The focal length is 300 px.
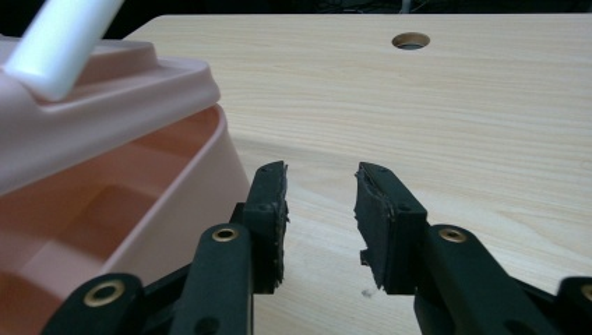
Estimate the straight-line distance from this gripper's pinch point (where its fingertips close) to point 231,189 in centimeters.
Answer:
6.9

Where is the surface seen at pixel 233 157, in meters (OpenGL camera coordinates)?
(-0.033, 0.005, -0.163)

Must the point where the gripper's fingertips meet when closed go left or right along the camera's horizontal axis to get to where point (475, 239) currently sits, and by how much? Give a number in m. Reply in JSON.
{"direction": "right", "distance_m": 0.032}

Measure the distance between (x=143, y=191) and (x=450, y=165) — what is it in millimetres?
291

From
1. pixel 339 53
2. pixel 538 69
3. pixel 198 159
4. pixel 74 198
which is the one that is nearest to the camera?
pixel 198 159

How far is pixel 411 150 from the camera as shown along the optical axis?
283 millimetres

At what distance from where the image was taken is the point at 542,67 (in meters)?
0.329

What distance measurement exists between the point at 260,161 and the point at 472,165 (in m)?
0.194

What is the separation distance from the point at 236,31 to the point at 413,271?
21.36 inches

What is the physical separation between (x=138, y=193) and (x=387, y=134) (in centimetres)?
25.5

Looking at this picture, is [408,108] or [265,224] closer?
[265,224]

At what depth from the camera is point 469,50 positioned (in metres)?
0.374

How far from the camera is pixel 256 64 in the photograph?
43.8 cm

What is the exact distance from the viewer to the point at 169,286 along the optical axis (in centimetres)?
6.4

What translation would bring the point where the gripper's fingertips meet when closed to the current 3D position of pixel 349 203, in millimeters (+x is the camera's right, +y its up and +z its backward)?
(37, -24, -144)

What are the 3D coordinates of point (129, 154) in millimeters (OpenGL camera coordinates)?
(-153, 12, -277)

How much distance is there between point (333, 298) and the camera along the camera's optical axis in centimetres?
20.8

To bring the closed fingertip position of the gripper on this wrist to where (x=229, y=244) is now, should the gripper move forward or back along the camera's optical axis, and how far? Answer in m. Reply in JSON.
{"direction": "back", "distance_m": 0.046}

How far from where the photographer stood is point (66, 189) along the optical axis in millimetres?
285

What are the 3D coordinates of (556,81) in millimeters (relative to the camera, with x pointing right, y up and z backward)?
(269, 88, -311)

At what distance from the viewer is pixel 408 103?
0.327 meters

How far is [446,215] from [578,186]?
102 millimetres

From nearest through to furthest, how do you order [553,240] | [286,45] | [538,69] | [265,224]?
[265,224], [553,240], [538,69], [286,45]

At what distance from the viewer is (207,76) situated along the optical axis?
0.165m

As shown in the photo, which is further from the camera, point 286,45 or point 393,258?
point 286,45

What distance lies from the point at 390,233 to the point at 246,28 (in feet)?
1.754

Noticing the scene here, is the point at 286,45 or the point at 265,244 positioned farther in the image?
the point at 286,45
